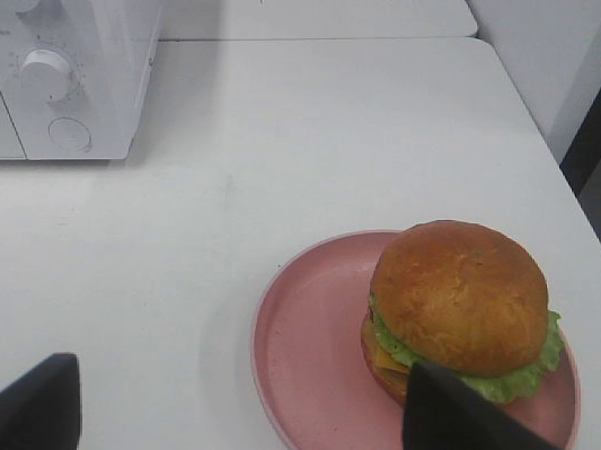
end effector approach distance the pink plate at 332,414 (centimetres): 19.9
tool-frame move to the numbered dial at 49,73 (centimetres; positive means right and up and forward): [-14.4, +4.3, +35.1]
finger alignment to the pink plate at 332,414 (centimetres; use signs: + is right and up): [+5.8, -15.6]
the burger at 459,298 distance (gripper tips) (centimetres): 22.2
